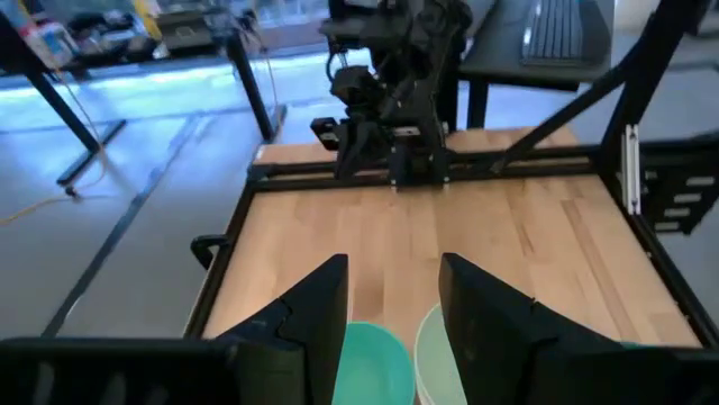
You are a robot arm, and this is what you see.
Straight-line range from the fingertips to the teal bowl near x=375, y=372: 41.8 cm.
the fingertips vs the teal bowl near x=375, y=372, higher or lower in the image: Higher.
